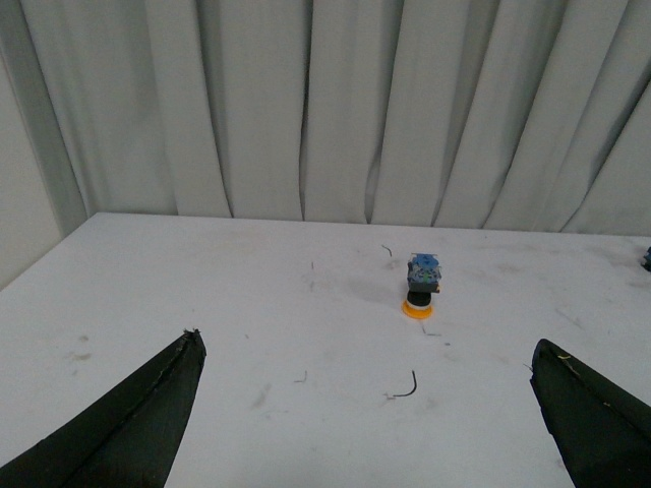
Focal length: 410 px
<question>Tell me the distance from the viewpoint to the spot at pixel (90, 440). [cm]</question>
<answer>6.4 cm</answer>
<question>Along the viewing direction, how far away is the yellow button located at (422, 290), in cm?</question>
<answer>48.7 cm</answer>
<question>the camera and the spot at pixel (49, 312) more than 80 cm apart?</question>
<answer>no</answer>
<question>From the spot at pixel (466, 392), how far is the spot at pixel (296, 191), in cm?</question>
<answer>40.4 cm</answer>
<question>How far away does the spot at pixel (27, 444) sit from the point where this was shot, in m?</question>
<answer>0.346 m</answer>
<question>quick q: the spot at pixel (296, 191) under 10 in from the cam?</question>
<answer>no</answer>
